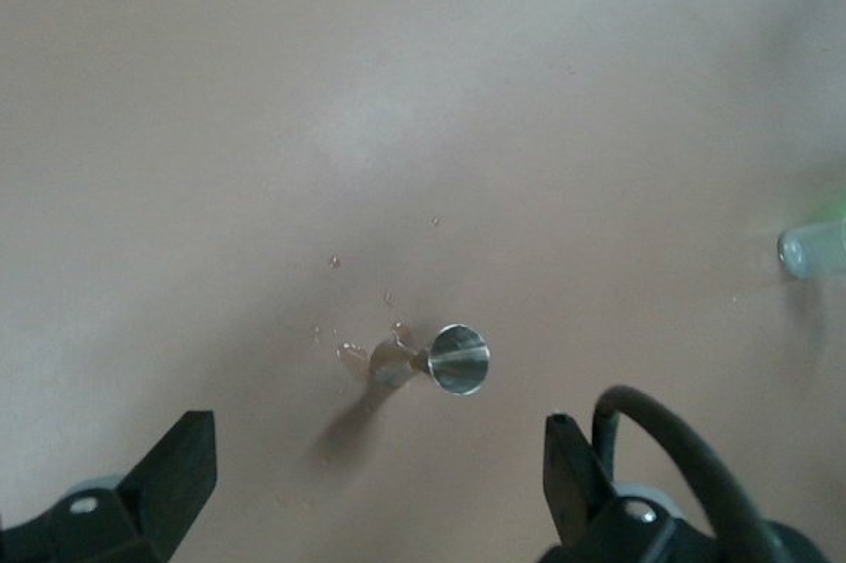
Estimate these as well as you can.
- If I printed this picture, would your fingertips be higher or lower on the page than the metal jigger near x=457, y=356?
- Lower
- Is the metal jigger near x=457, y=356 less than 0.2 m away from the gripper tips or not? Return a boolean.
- False
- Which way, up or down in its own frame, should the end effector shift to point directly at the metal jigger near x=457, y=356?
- Down
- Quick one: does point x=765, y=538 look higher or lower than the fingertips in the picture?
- Lower
